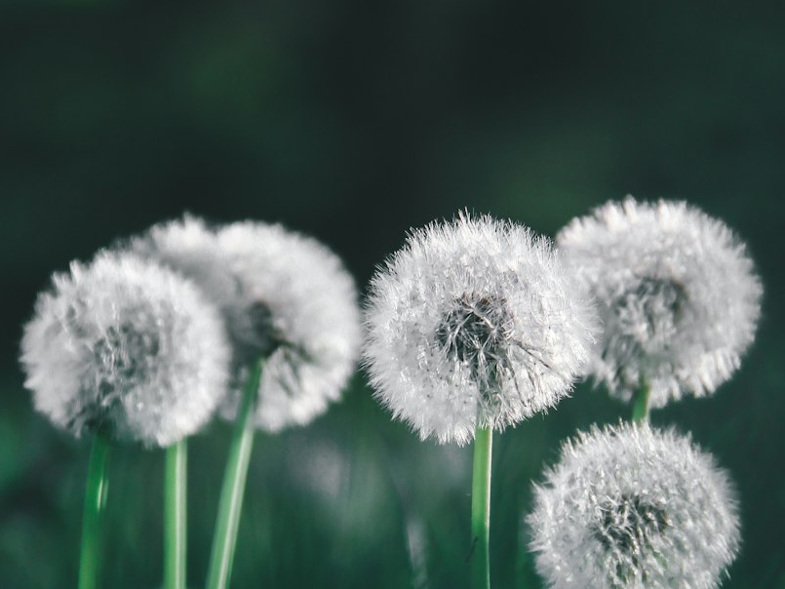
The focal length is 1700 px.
Which object lies further away from the lens, the white fluffy sphere located at (474,329) or point (328,312)?
Answer:
point (328,312)
82 centimetres: is point (573,536) farther than that from the camera? Return a boolean.
Answer:
false
How far from the camera would you say point (498,399) is? Roughly is fine. Spell it out.
Answer:
thirty-three centimetres
How far off is point (573,536) from the white fluffy sphere located at (474,329)? Roughly is fine. Spell it out.
Answer:
five centimetres
